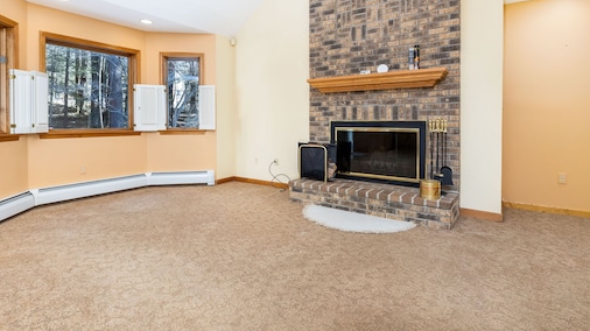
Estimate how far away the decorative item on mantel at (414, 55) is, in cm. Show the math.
Endpoints: (414, 45), (414, 69)
Real size ~ 27.4 cm
Apparent size = 69 - 45 = 24 px
Focal length ~ 320 px
Distance = focal length * real size / apparent size = 320 * 27.4 / 24 = 365.3 cm
